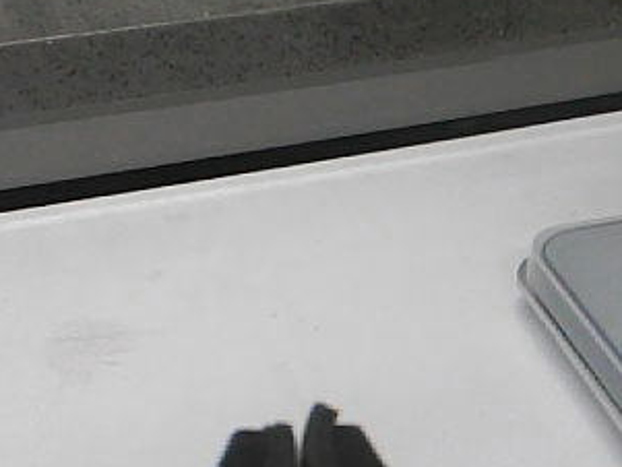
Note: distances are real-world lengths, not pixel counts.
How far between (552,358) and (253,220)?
0.182 m

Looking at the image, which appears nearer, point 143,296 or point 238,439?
point 238,439

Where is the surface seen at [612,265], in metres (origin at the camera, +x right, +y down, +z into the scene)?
(0.129, 0.014, 0.437)

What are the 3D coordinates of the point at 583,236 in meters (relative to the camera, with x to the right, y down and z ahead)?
(0.122, 0.001, 0.456)

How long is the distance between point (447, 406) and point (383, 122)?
234 millimetres

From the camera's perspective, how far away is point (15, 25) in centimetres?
52.4

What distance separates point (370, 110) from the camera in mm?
599

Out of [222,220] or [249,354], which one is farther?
[222,220]

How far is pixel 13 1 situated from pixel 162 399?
25.6cm

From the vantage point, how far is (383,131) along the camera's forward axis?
608mm

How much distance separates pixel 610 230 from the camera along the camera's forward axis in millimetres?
460

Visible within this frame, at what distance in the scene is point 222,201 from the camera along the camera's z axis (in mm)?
562

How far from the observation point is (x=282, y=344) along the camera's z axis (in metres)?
0.455

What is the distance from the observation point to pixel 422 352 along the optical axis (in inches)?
17.57

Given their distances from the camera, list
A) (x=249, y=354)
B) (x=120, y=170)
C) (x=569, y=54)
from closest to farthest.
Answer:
(x=249, y=354), (x=120, y=170), (x=569, y=54)

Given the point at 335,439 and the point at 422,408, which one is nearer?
the point at 335,439

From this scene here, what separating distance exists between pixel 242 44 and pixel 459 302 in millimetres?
181

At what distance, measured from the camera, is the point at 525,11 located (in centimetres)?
57.5

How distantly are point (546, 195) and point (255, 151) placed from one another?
167 mm

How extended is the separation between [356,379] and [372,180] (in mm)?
169

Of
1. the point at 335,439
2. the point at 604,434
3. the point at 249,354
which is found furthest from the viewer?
the point at 249,354

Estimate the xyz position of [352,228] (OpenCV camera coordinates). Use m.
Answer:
(0.022, -0.003, 0.533)

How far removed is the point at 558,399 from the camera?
41.8 cm
